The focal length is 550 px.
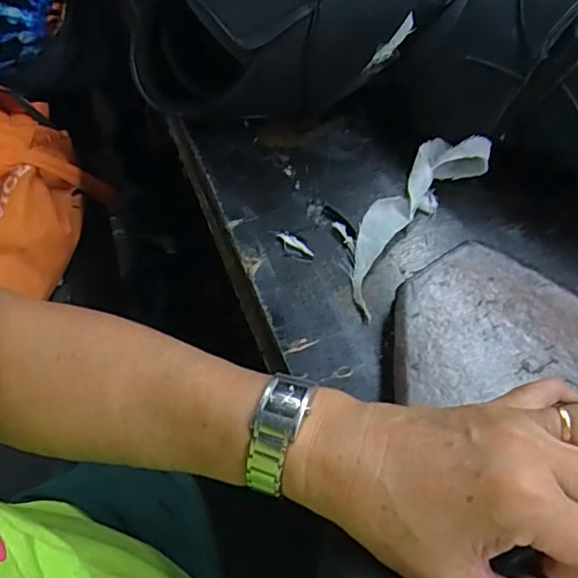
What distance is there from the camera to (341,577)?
235mm

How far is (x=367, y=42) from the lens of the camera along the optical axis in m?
0.379

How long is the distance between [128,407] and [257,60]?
0.245m

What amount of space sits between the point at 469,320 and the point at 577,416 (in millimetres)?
112

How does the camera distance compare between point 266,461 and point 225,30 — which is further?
point 225,30

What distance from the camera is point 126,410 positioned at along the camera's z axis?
10.50 inches

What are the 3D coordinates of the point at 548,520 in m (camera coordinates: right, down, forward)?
(0.095, 0.085, 0.200)

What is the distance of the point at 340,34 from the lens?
14.61 inches

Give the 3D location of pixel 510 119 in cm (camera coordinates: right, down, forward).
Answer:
(15.3, -11.8, 37.9)

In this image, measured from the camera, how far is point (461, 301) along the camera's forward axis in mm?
338

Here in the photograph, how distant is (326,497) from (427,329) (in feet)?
0.432

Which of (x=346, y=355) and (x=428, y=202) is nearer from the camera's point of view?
(x=346, y=355)

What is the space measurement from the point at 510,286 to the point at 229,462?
0.676 ft

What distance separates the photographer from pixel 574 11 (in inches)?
12.43

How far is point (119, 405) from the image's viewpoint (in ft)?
0.877

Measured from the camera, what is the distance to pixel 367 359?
34.1 centimetres

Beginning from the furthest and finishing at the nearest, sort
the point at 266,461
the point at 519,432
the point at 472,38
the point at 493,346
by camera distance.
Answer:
the point at 472,38 → the point at 493,346 → the point at 266,461 → the point at 519,432

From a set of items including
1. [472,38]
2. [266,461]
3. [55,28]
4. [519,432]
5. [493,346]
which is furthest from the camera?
[55,28]

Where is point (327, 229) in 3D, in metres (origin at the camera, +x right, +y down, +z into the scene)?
(0.028, -0.042, 0.389)

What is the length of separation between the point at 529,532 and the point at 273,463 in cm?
10.4

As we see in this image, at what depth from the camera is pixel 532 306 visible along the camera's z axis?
13.23 inches

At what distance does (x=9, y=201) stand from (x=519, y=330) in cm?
53.6

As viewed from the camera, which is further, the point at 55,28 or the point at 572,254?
the point at 55,28
